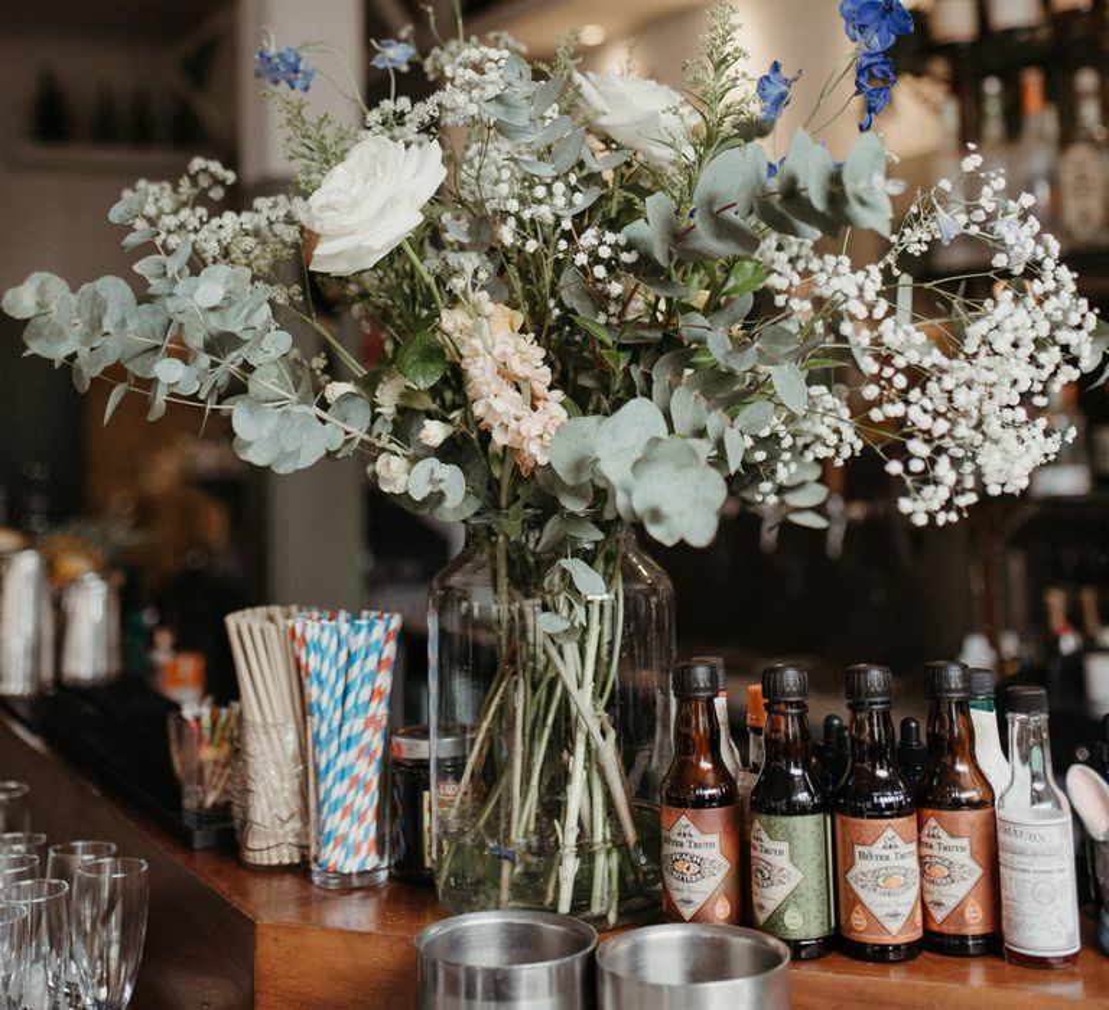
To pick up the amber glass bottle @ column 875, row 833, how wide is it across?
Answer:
That'd be about 0.045 metres.
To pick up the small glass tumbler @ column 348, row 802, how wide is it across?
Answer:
That'd be about 0.051 metres.
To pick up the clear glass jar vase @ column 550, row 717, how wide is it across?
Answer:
That'd be about 0.145 metres.
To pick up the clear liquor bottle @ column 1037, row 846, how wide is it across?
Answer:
That'd be about 0.040 metres.
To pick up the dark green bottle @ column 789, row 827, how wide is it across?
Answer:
That'd be about 0.043 metres.
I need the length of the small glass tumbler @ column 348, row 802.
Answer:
My estimate is 0.110 metres.
